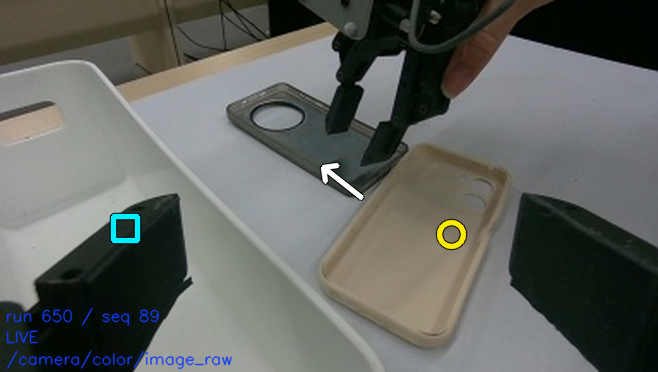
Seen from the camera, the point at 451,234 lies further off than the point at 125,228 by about 19.4 cm.
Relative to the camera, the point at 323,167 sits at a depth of 31.0 cm.
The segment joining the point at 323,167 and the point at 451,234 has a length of 11.3 cm.
